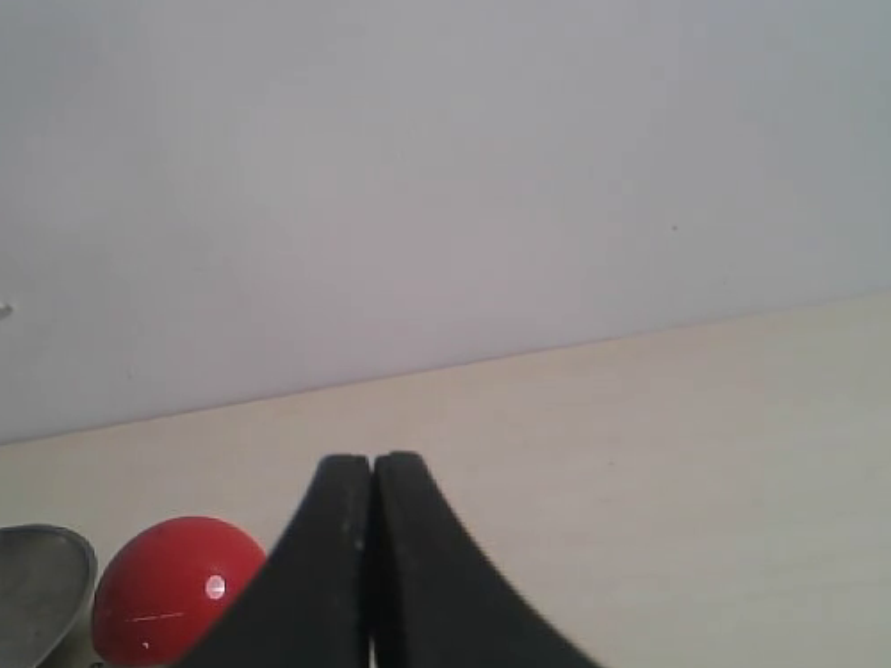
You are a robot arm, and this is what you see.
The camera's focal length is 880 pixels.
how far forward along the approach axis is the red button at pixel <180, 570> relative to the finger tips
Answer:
240 mm
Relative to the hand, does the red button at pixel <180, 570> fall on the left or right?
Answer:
left
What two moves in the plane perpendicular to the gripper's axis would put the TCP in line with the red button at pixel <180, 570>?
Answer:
left: 84 mm; down: 201 mm
